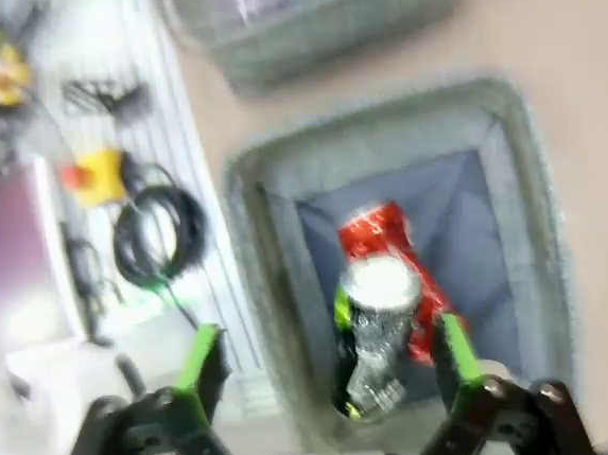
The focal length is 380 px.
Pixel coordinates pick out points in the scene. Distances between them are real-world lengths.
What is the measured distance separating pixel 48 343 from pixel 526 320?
699 mm

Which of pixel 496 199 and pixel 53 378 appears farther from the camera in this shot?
pixel 53 378

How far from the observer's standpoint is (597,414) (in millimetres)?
266

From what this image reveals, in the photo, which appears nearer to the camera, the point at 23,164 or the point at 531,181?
the point at 531,181

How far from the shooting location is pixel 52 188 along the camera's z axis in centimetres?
57.4

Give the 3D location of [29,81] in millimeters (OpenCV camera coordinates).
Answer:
(-577, -310, 628)

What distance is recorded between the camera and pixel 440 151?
11.73 inches

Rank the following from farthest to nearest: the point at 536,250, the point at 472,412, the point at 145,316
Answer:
the point at 145,316, the point at 536,250, the point at 472,412

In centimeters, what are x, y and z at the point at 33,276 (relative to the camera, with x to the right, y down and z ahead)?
(-47.1, 8.0, 55.6)

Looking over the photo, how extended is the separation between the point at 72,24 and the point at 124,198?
40.0 centimetres

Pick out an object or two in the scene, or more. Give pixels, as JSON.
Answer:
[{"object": "dark can", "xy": [372, 333]}]

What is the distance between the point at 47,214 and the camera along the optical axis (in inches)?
22.04

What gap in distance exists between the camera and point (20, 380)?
547 mm

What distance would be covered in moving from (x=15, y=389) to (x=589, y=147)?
3.033 ft

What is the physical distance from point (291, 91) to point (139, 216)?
1.074 feet

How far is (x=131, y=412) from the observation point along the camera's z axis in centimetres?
9.2

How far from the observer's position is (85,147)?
1.946 ft

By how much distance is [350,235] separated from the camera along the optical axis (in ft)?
0.917
